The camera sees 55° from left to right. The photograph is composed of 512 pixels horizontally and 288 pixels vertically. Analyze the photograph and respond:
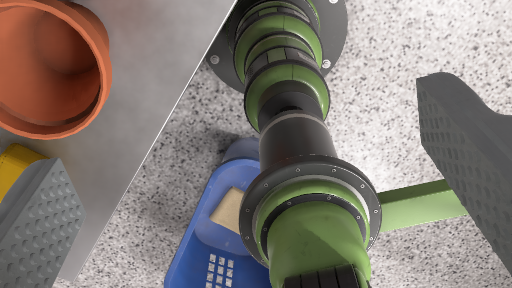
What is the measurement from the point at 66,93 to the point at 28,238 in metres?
0.41

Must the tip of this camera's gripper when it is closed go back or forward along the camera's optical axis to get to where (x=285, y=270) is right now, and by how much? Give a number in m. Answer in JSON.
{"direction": "forward", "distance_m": 0.341}

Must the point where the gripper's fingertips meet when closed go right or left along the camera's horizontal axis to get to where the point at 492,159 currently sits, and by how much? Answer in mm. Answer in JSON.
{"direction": "right", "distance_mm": 50}

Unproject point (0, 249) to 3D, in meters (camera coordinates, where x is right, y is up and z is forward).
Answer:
(-0.057, -0.024, 0.110)

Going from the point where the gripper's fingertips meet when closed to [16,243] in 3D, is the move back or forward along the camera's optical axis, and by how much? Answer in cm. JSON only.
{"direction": "back", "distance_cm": 3.0}

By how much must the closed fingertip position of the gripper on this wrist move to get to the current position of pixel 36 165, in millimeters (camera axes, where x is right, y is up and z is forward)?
(-59, -4, -4)

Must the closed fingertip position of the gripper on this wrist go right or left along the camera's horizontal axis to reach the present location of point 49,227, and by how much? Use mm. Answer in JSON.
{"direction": "left", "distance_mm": 51}

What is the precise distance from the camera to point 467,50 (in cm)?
145.8

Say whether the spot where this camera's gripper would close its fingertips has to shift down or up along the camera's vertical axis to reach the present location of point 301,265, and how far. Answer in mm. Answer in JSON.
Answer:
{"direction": "down", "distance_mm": 118}

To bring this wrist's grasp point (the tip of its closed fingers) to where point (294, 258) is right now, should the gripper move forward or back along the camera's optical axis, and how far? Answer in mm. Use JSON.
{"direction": "forward", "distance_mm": 344}

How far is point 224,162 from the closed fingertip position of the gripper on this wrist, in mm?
1177

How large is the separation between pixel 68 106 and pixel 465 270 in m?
1.76

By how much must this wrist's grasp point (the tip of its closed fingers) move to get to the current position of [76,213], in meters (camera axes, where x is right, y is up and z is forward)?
(-0.050, -0.019, 0.003)

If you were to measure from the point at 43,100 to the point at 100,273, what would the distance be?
58.68 inches

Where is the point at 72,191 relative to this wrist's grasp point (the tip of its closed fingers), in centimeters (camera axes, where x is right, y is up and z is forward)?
(-5.1, -1.2, 0.3)

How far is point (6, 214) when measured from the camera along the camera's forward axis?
12.1 centimetres

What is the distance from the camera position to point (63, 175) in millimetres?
144

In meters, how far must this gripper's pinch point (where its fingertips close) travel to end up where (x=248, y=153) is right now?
1.26

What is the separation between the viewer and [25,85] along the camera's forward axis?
18.94 inches

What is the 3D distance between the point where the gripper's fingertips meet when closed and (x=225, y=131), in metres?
1.42
